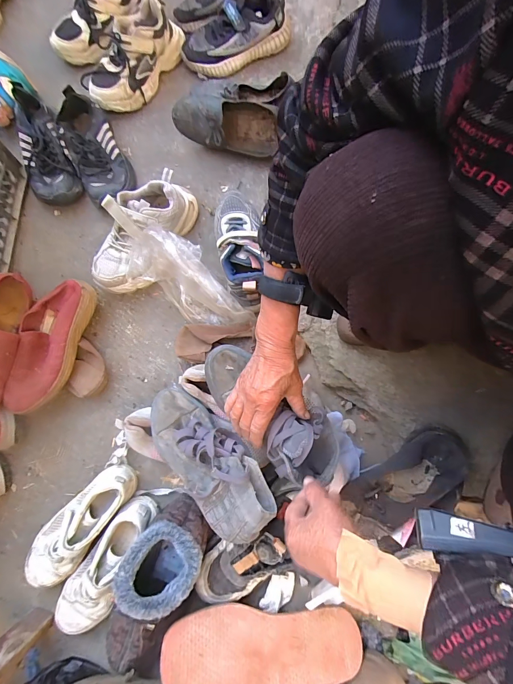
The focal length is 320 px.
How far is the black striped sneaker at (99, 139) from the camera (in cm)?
61.0
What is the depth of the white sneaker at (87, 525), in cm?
49.6
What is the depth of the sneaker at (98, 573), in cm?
47.8
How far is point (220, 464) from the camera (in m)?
0.412
